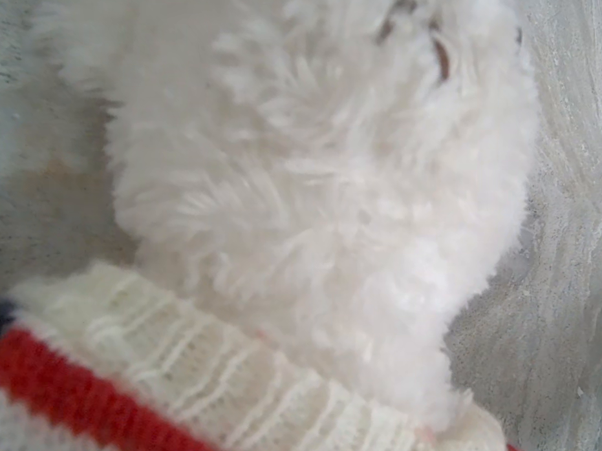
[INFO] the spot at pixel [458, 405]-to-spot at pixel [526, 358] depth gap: 5.0 inches
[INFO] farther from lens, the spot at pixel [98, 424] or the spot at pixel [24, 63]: The spot at pixel [24, 63]
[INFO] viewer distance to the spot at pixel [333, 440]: 3.0 inches
